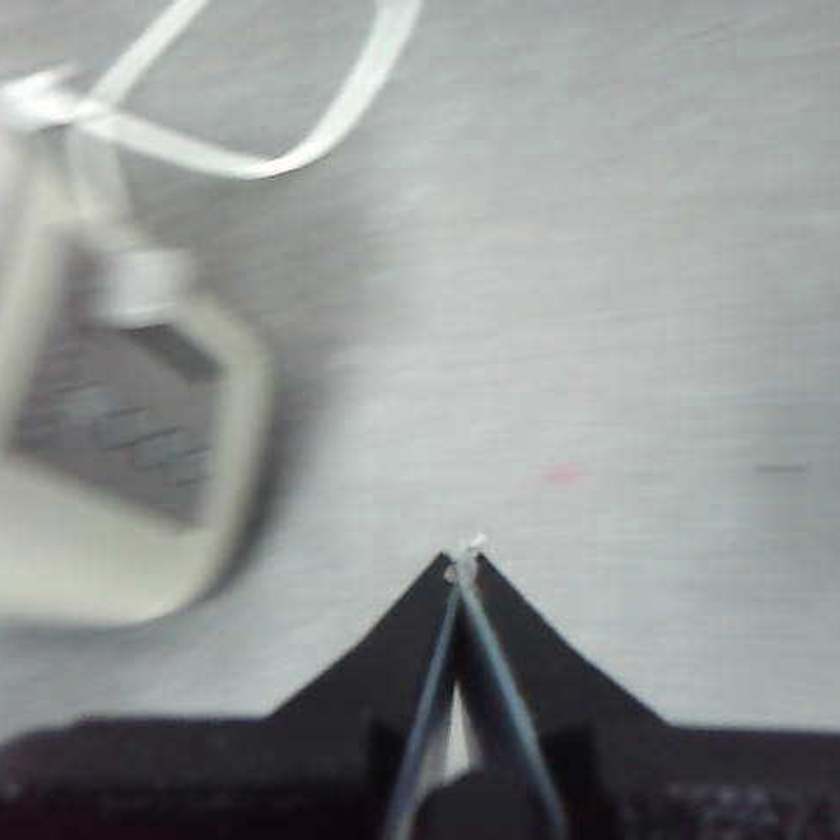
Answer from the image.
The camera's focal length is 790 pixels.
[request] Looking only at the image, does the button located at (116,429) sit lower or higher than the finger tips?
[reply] The button located at (116,429) is higher in the image.
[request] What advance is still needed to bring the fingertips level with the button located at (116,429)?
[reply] 6.3 inches or so.
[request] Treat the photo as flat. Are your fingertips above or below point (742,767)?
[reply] The fingertips appear above point (742,767) in the photo.
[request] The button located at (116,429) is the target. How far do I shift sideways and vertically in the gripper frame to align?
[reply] Move 5.0 inches left and 1.4 inches down.
